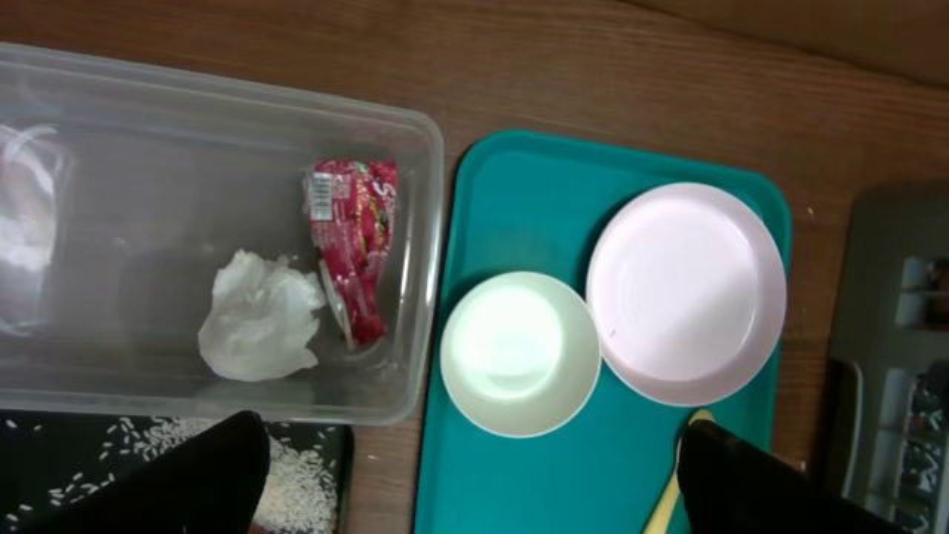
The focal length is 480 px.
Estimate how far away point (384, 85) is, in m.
0.39
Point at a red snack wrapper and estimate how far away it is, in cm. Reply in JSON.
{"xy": [347, 186], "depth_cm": 35.1}
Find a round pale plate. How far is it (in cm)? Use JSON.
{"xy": [687, 287], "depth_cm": 42.5}
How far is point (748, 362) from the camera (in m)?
0.42
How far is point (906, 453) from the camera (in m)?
0.38
